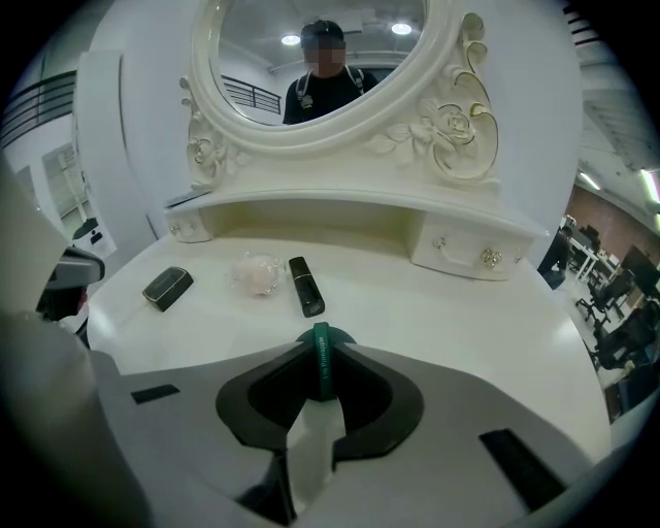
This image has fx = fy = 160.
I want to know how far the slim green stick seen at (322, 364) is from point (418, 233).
17.4 cm.
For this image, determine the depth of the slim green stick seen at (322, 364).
9.6 cm.
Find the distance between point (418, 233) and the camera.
17.3 cm.
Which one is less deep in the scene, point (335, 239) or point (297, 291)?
Point (297, 291).
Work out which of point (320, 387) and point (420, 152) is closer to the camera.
Point (320, 387).
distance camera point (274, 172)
27.5 cm.
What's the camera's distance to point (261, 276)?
14.7 cm.
